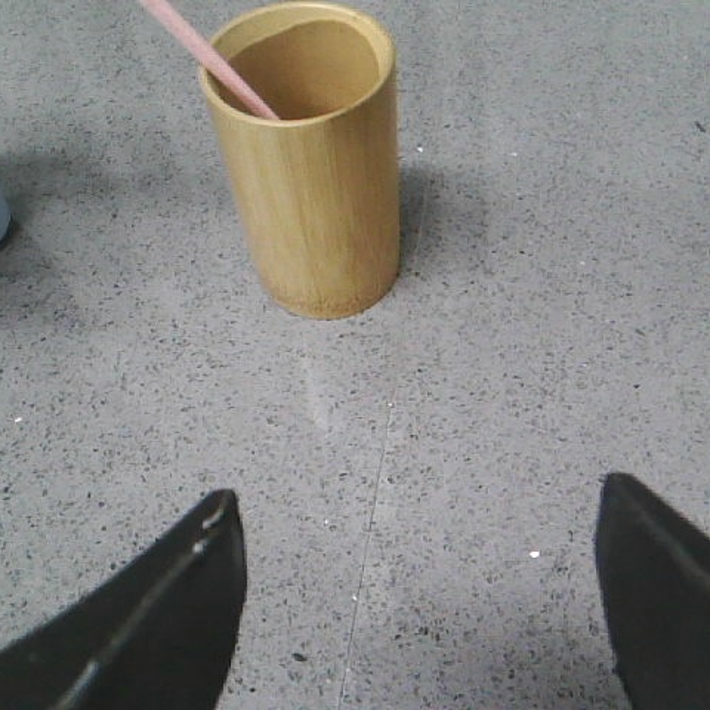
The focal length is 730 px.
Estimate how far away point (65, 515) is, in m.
0.322
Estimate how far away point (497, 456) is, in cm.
34.0
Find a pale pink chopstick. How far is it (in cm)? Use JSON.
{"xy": [244, 95], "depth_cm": 30.5}
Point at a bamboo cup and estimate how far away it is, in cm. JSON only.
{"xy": [312, 173], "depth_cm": 29.8}
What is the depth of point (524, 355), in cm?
37.1
